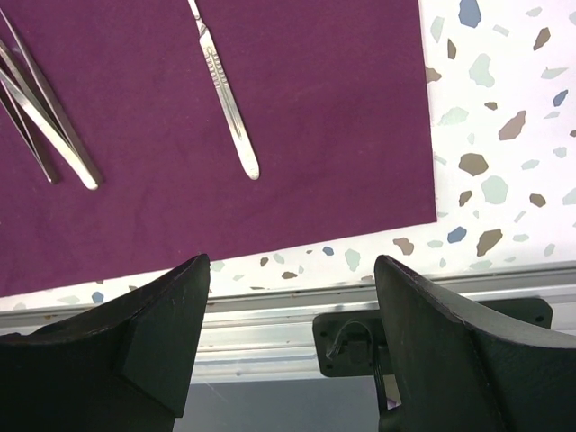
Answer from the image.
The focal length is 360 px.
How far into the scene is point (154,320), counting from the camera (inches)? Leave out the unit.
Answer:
3.6
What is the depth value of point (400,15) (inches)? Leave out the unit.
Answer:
8.6
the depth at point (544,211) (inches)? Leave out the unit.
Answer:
10.5
